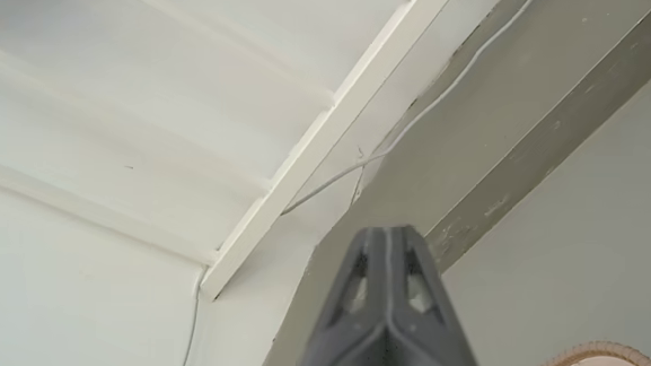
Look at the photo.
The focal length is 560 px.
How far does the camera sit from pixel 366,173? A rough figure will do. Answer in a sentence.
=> Along the camera's viewing axis, pixel 366,173 is 107 cm out.
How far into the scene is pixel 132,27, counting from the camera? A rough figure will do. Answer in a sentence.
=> The camera is separated from pixel 132,27 by 98 cm.
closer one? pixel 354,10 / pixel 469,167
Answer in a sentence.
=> Looking at pixel 354,10 and pixel 469,167, the camera sits closer to pixel 469,167.
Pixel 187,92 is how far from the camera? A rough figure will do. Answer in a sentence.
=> Looking through the camera, pixel 187,92 is about 103 cm away.
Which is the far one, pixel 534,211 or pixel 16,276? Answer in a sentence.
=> When pixel 534,211 and pixel 16,276 are compared by camera distance, the farther is pixel 16,276.
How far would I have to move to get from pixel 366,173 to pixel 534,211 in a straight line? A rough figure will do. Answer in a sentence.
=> The distance of pixel 366,173 from pixel 534,211 is about 42 cm.
